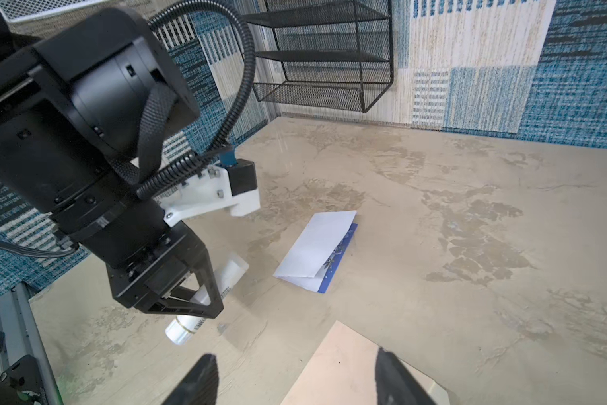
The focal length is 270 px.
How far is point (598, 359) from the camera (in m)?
0.238
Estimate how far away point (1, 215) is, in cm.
48.8
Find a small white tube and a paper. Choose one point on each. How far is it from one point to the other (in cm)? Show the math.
Small white tube: at (183, 327), depth ≈ 26.4 cm
Paper: at (303, 269), depth ≈ 36.3 cm
Gap in the image plane ≈ 12.5 cm
Depth gap = 36.3 - 26.4 = 9.9 cm
Distance = √(gap in the image plane² + depth gap²) = √(12.5² + 9.9²) = 15.9 cm
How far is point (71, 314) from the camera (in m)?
0.434
